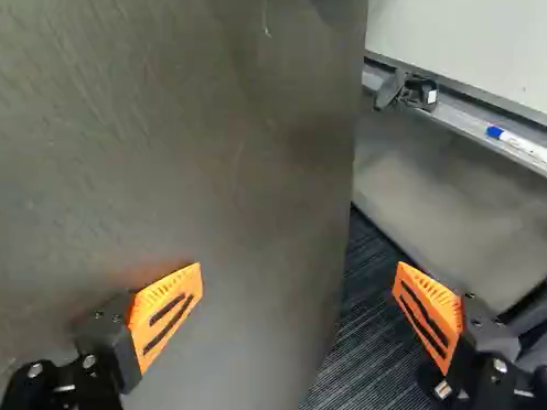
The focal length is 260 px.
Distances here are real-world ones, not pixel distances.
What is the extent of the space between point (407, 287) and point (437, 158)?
0.840m

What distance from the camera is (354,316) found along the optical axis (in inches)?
37.37

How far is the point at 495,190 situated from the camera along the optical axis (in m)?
0.700

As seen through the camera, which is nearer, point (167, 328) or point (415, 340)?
point (167, 328)

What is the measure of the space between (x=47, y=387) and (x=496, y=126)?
2.270 ft

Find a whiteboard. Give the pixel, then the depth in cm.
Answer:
(501, 23), 43.7 cm

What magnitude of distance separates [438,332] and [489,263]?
0.917m

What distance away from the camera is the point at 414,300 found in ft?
0.486

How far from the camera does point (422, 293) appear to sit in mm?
138

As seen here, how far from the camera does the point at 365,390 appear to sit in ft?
2.603

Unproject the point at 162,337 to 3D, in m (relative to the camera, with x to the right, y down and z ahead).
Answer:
(-0.061, 0.074, 0.148)

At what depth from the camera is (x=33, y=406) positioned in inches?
3.59

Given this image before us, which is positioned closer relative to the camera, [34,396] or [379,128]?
[34,396]

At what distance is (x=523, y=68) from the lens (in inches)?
17.05

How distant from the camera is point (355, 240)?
117.7 cm

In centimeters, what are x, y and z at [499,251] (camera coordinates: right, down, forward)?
(69.0, 14.4, 75.3)

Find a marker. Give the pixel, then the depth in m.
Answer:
(519, 142), 0.452 m

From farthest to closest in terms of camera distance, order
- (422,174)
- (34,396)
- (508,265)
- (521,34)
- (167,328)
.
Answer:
(422,174) > (508,265) > (521,34) > (167,328) > (34,396)

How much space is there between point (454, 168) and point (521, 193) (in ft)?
0.611
